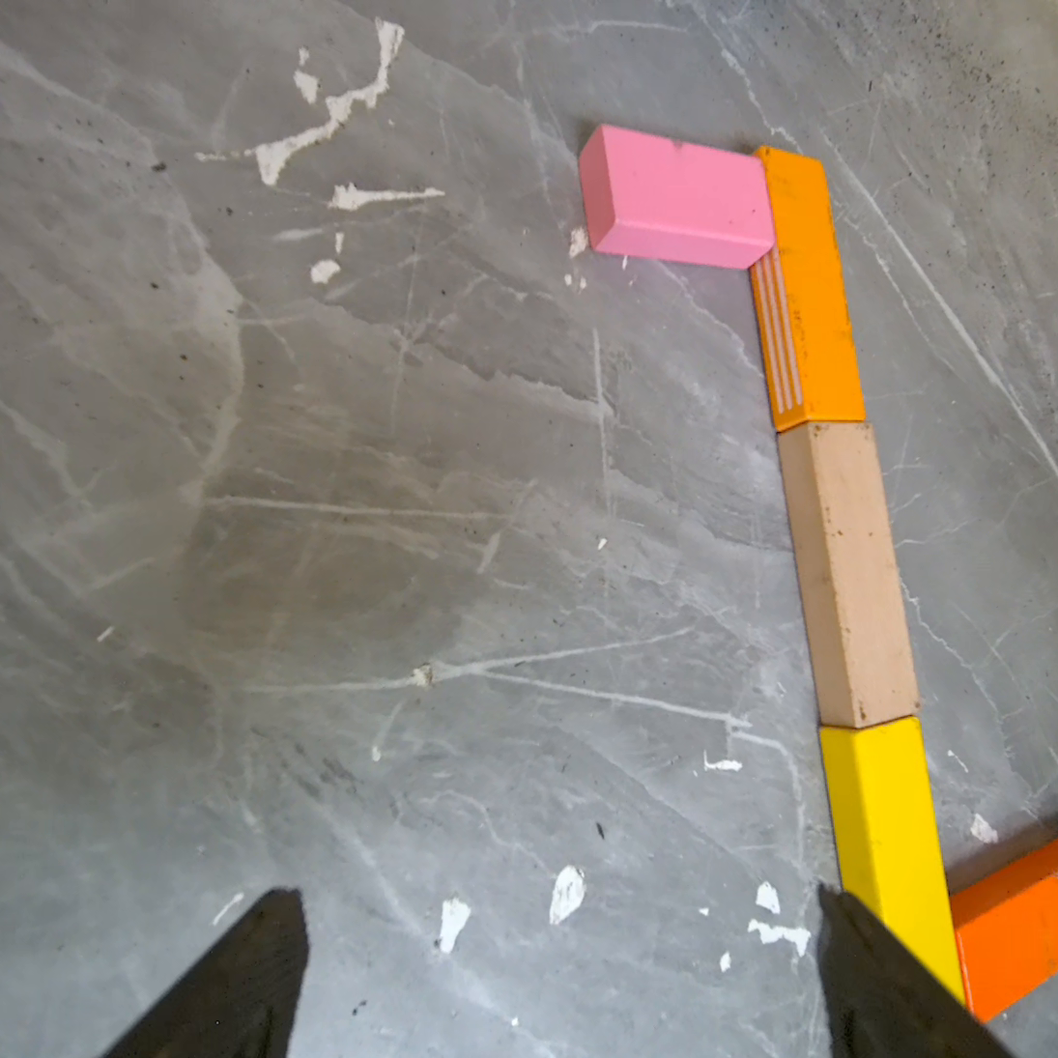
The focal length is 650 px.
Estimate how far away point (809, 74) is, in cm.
24.7
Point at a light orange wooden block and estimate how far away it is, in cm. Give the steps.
Location: (836, 513)
Opposite edges: (800, 581), (897, 566)
Size in pixels = sqrt((897 - 800)^2 + (581 - 566)^2) = 98 px
Actual size: about 3.2 cm
Distance from the camera = focal length * actual size / size in pixels = 650 * 3.2 / 98 = 21.2 cm
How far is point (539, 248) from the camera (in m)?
0.185
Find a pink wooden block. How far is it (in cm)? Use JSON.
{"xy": [674, 199], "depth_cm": 19.0}
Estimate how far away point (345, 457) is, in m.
0.154
